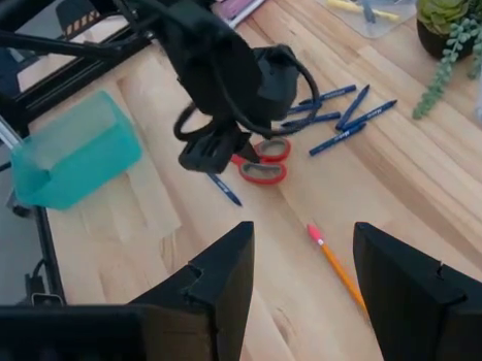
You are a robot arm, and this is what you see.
<question>Operator question: is the orange pencil at (314, 232) on the right of the gripper? Answer yes or no.</question>
<answer>yes</answer>
<question>So how far away from us is the orange pencil at (314, 232) in this picture? Measure in mm. A rough figure will do.</question>
<answer>about 412 millimetres</answer>
